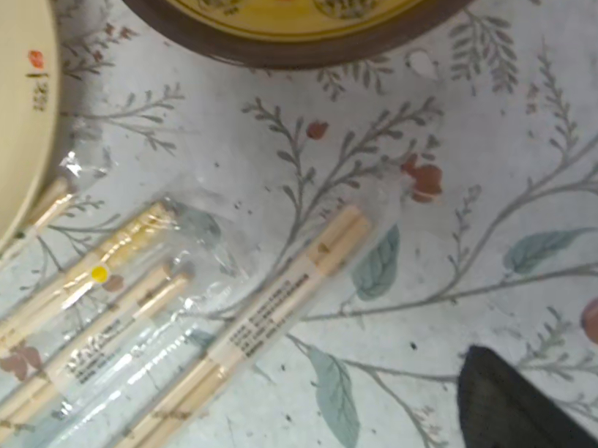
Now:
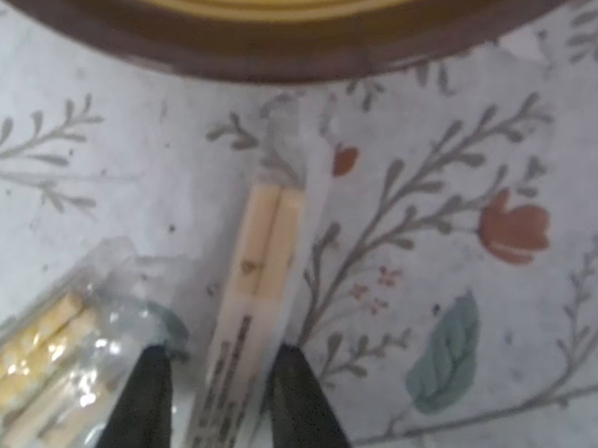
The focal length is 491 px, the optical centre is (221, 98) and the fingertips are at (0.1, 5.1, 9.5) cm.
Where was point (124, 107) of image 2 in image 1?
[196, 90]
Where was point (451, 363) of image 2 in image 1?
[381, 266]
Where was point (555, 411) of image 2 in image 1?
[448, 306]
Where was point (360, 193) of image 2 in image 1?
[328, 150]
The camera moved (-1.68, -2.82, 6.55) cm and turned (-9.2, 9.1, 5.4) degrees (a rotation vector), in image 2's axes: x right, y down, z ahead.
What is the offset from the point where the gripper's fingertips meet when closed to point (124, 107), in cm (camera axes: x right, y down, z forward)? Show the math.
Match in image 1: (196, 90)
Lens distortion: small
With the camera's turn undone = (196, 90) rotated by (9.2, -9.1, -5.4) degrees = (111, 15)
Shift in y = 15 - 107 = -92 px
Pixels from centre = 15 - 98 = -83 px
Depth = (focal length × move down - pixels from centre × move ahead) / shift = (491 × (-2.82) - (-83) × 6.55) / (-92) = (-1384.62 - (-543.65)) / (-92) = -840.97 / (-92) = 9.1 cm
Right of the camera = (x - centre x) × depth / focal length = (124 - 221) × 9.1 / 491 = -1.8 cm
Down from the camera = (y - centre y) × depth / focal length = (107 - 98) × 9.1 / 491 = 0.2 cm
Offset = (right, down, depth) - fingertips = (-1.8, 0.2, 9.1) - (0.1, 5.1, 9.5) = (-1.9, -4.9, -0.4) cm
Between the fingers? no
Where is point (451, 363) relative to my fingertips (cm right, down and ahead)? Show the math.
Match in image 1: (381, 266)
Lens distortion: small
With the camera's turn undone = (381, 266) rotated by (9.2, -9.1, -5.4) degrees = (304, 166)
Shift in y = 166 - 363 = -197 px
Pixels from centre = 166 - 98 = 68 px
Depth = (focal length × move down - pixels from centre × move ahead) / shift = (491 × (-2.82) - 68 × 6.55) / (-197) = (-1384.62 - 445.4) / (-197) = -1830.02 / (-197) = 9.3 cm
Right of the camera ≈ 4.3 cm
Down from the camera ≈ 4.7 cm
Offset = (right, down, depth) - fingertips = (4.3, 4.7, 9.3) - (0.1, 5.1, 9.5) = (4.2, -0.4, -0.2) cm
Between the fingers? maybe
